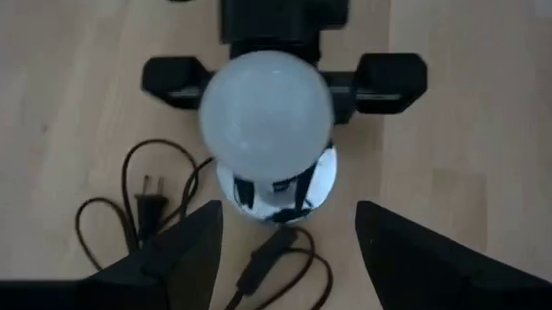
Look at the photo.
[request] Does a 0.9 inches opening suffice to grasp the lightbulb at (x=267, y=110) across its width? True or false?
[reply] False.
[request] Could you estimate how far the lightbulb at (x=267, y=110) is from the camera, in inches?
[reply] About 4.8 inches.
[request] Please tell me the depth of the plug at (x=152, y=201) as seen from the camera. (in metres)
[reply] About 0.269 metres.
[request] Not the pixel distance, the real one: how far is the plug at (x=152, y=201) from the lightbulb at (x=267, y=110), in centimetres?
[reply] About 18.5 centimetres.
